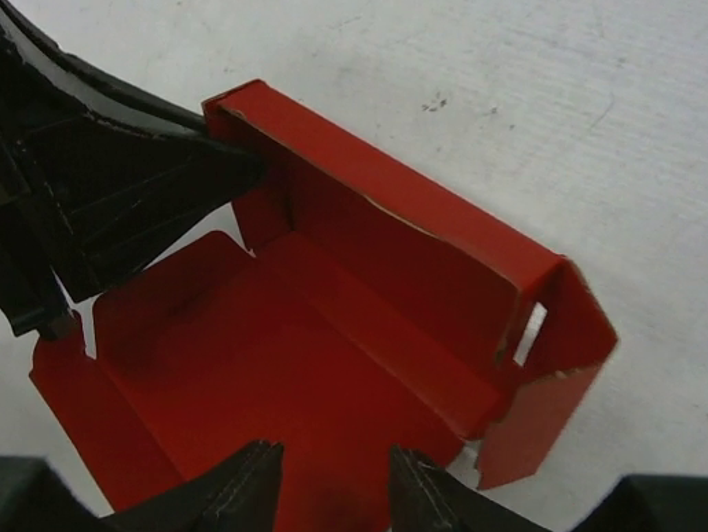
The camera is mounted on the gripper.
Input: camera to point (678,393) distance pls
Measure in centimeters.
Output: 19.5 cm
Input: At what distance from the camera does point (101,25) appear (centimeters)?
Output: 32.9 cm
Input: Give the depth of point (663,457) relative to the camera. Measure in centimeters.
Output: 19.1 cm
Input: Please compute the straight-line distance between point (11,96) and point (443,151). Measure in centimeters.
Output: 16.9 cm
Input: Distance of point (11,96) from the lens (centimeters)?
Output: 13.2 cm
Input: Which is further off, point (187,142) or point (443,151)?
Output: point (443,151)
